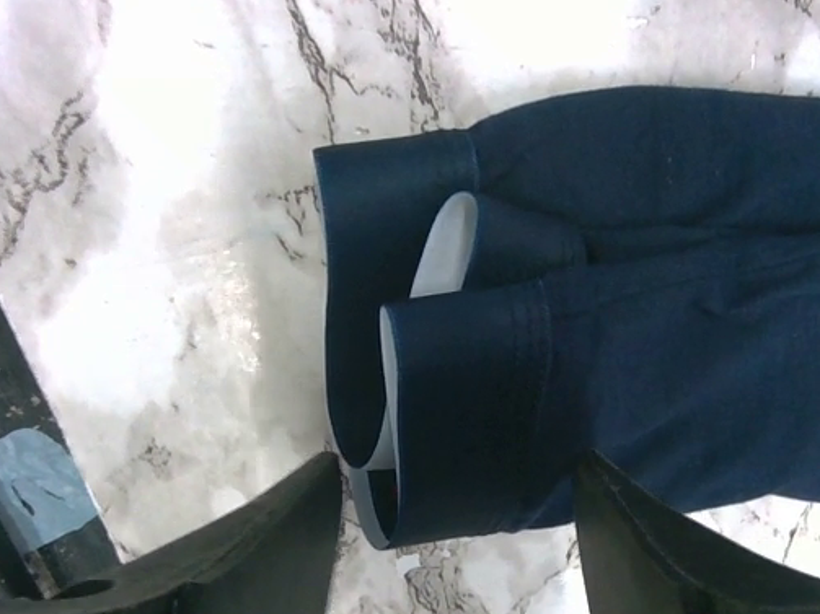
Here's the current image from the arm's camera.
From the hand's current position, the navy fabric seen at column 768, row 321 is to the right.
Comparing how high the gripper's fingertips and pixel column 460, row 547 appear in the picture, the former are higher.
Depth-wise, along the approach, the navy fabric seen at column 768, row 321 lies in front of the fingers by 2.1 cm.
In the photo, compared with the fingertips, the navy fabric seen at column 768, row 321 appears higher.
